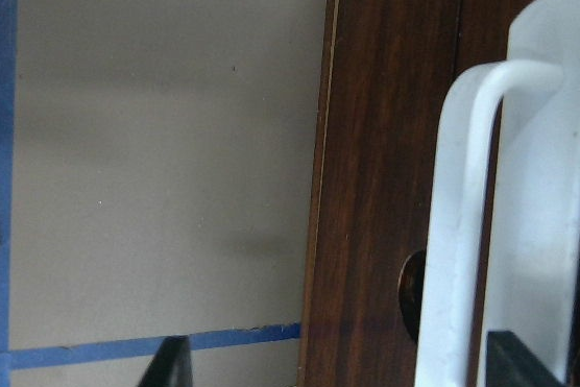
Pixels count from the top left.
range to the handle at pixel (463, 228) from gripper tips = 63 millimeters
